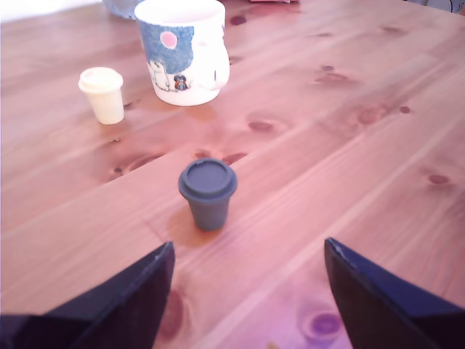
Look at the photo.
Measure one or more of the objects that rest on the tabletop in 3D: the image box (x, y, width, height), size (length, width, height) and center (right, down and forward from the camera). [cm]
- dark gray miniature cup: [179, 158, 59, 72]; [3.3, 3.2, 4.4]; [-1.4, 1.7, 21.1] cm

